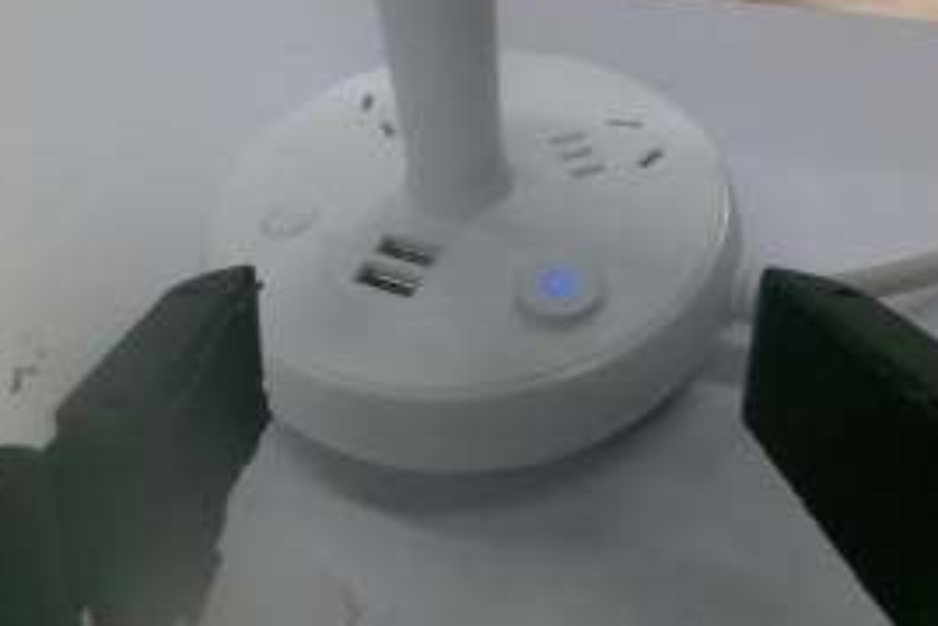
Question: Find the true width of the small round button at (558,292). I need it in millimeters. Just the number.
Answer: 14

